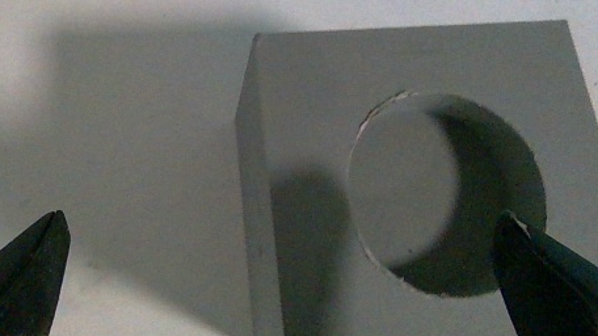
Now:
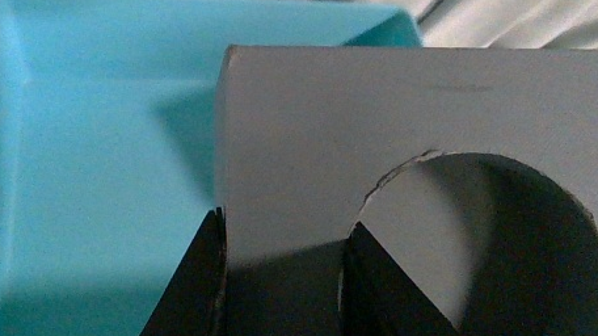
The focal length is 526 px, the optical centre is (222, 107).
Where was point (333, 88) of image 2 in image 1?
moved
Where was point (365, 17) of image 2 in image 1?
out of view
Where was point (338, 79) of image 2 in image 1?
moved
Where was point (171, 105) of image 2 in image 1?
out of view
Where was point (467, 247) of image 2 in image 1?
moved
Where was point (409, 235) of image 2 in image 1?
moved
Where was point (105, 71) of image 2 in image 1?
out of view
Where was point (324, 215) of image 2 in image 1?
moved
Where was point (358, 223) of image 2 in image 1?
on the gripper
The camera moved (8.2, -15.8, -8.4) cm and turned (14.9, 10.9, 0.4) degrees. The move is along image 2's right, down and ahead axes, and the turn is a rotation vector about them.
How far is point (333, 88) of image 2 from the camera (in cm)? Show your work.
Match in image 1: it moved, so can't triangulate
Depth ~ 9.6 cm
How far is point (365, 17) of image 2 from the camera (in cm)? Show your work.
Match in image 1: out of view, so can't triangulate
Depth ~ 42.4 cm
